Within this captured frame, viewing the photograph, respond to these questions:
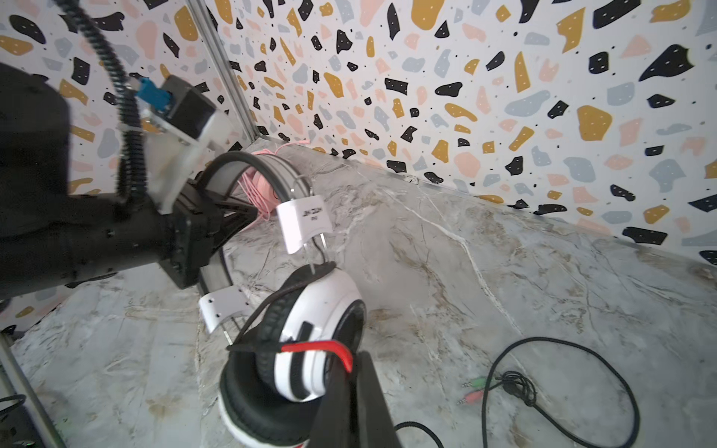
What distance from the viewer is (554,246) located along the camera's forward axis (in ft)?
1.58

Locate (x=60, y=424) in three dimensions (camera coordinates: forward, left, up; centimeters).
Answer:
(39.4, 45.7, -29.8)

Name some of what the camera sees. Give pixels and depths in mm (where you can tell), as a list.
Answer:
- cord (519, 388)
- white-and-black headphones (310, 329): 180 mm

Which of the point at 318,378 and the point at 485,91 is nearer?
the point at 318,378

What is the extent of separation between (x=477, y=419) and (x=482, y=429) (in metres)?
0.01

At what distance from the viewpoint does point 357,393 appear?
0.07 m

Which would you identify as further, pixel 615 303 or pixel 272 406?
pixel 615 303

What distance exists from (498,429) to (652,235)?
0.45 meters

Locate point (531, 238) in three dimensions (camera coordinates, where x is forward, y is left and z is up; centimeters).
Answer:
(49.8, -35.4, -3.1)

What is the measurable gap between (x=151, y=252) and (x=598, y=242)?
683 mm

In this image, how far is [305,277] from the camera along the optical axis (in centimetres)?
19.6

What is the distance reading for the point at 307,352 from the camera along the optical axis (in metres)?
0.18

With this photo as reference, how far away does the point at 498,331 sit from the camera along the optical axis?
0.40 m

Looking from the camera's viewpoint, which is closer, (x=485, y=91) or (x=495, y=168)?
(x=485, y=91)

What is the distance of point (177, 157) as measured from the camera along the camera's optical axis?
19.5cm

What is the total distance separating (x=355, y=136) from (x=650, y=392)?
2.203 ft

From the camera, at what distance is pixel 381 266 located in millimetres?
497

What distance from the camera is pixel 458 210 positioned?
1.840ft
